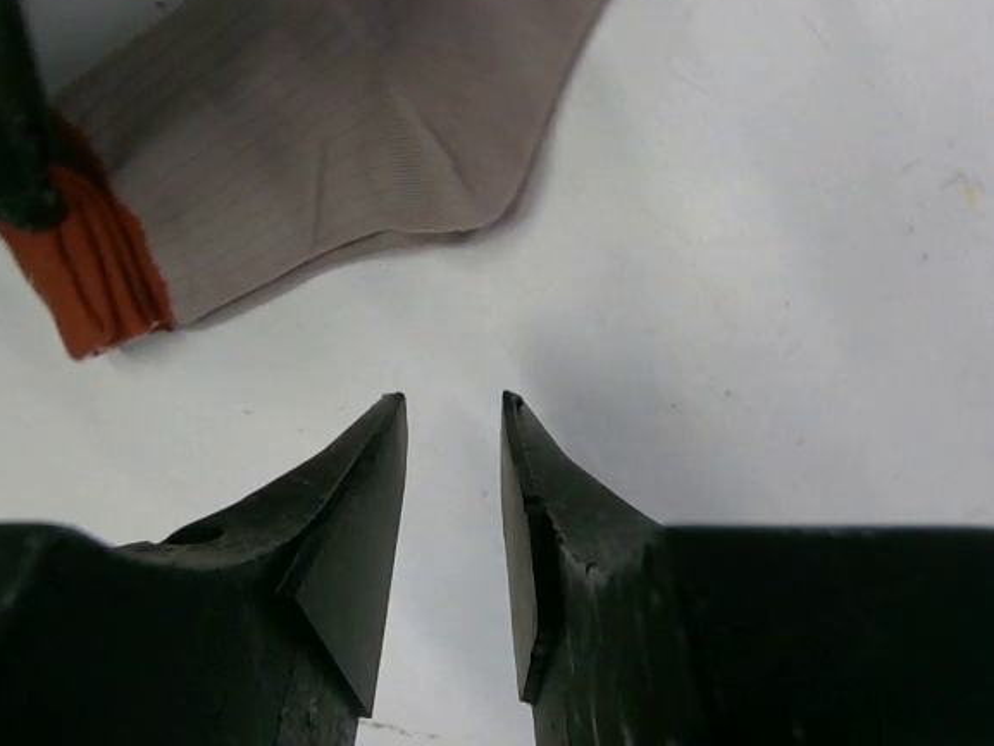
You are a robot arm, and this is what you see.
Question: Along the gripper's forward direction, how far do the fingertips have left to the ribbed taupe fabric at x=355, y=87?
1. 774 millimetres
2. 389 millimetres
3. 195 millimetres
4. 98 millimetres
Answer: 4

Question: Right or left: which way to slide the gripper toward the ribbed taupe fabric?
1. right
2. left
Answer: 2

